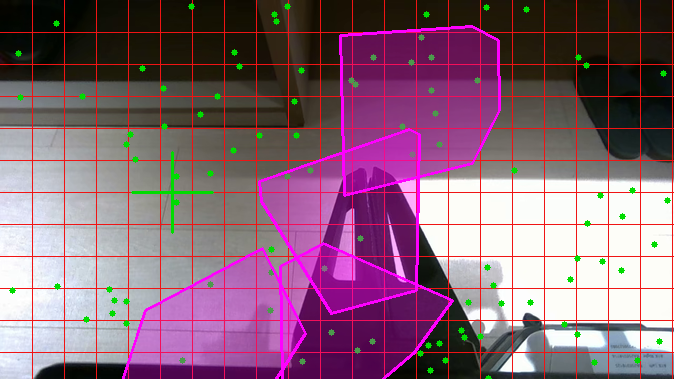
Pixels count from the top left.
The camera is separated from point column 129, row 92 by 75.3 cm.
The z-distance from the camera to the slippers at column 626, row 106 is 75.9 cm.
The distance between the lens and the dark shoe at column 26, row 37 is 74.0 cm.
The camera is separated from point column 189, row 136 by 79.4 cm.
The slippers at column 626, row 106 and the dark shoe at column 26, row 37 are 132.6 cm apart.
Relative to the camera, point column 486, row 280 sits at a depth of 66.0 cm.
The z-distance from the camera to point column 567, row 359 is 39.0 cm.
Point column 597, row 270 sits 65.9 cm from the camera.
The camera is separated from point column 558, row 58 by 84.3 cm.
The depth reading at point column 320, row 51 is 87.3 cm.
